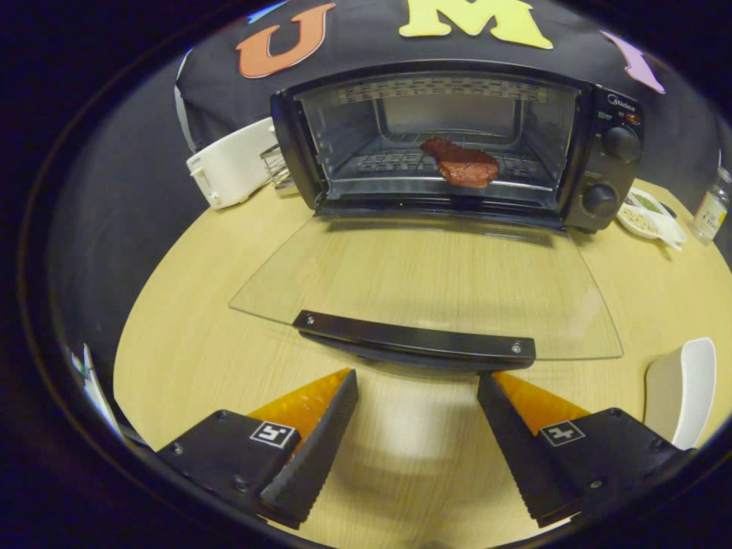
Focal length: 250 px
Which is nearer in depth, the spot at x=297, y=379 or the spot at x=508, y=270?
=> spot at x=297, y=379
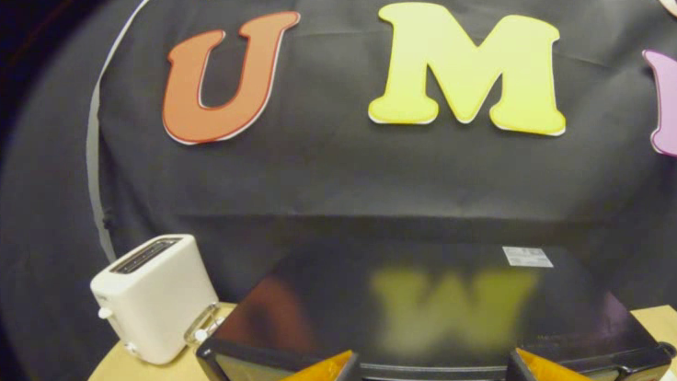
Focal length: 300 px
Which is nearer in depth, the spot at x=246, y=284 or the spot at x=225, y=363?
=> spot at x=225, y=363
